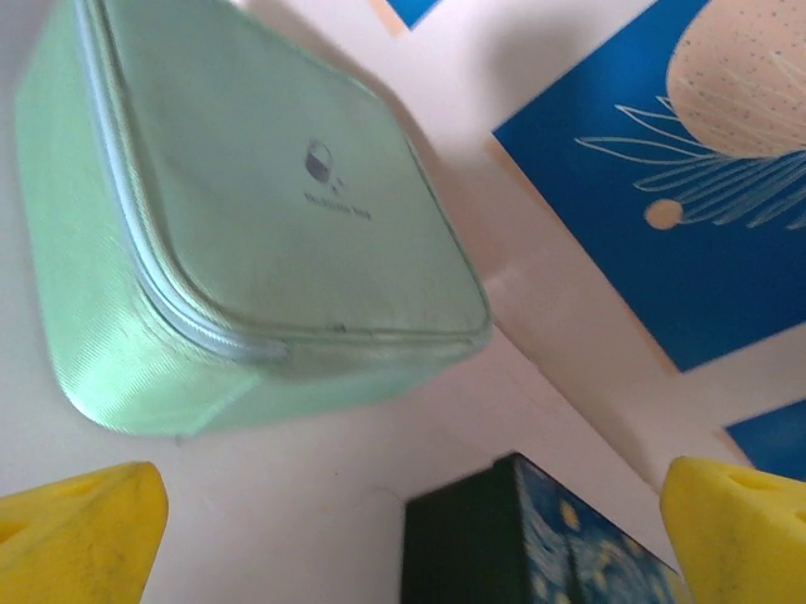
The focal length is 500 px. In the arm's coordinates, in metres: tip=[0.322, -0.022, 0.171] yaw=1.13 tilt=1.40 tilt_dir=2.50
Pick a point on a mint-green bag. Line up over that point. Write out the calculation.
Mint-green bag: at (249, 261)
Where the gripper would land: (209, 579)
Error right in the picture ≈ -0.021 m (measured in the arm's xy plane; from this camera angle, the point appears right of the landing spot)
Error up in the picture ≈ 0.111 m
Picture right, in the arm's axes = (cos(yaw), sin(yaw)) = (cos(1.13), sin(1.13)) = (0.427, 0.904)
Picture up, in the arm's axes = (-sin(yaw), cos(yaw)) = (-0.904, 0.427)
Move = error right * picture right + error up * picture up = -0.021 * (0.427, 0.904) + 0.111 * (-0.904, 0.427) = (-0.109, 0.028) m
Target = tip + move = (0.322, -0.022) + (-0.109, 0.028) = (0.213, 0.006) m
Distance to move = sqrt((-0.109)^2 + 0.028^2) = 0.113 m
Lined up already (within 0.02 m)? 0.113 >= 0.02, so no
